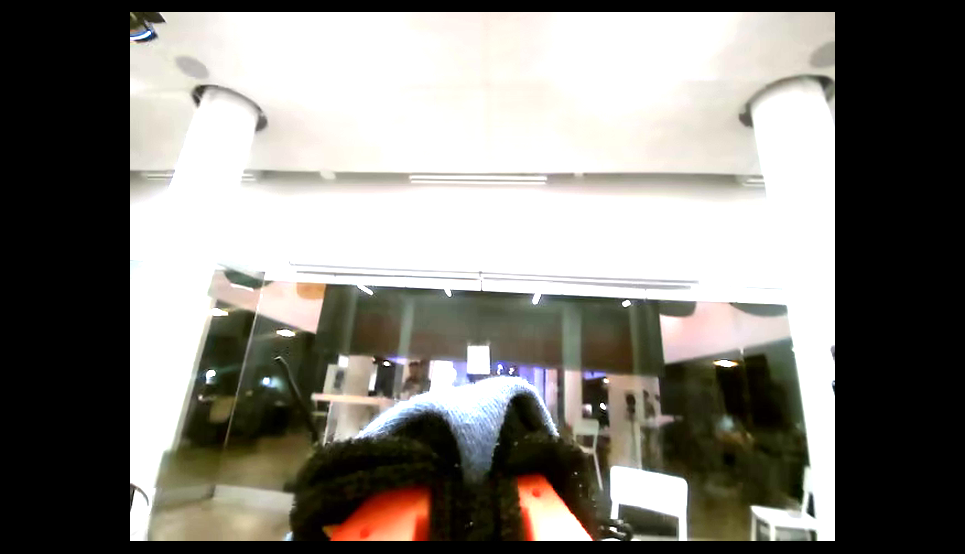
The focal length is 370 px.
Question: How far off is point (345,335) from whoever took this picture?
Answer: 3.02 m

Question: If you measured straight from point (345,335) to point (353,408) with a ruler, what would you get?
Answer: 0.57 m

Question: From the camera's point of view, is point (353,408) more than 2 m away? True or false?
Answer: true

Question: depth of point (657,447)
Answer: 2.68 m

